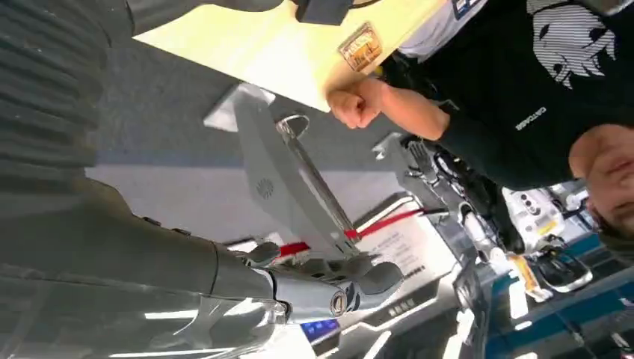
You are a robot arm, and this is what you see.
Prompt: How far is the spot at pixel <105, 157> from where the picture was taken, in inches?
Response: 59.1

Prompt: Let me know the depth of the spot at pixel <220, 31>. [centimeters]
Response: 35.5

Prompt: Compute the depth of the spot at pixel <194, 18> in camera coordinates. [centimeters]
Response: 32.6

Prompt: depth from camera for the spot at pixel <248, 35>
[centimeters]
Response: 38.0

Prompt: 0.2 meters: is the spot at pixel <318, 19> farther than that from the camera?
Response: yes

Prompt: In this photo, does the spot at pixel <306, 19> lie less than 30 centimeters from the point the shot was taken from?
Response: no

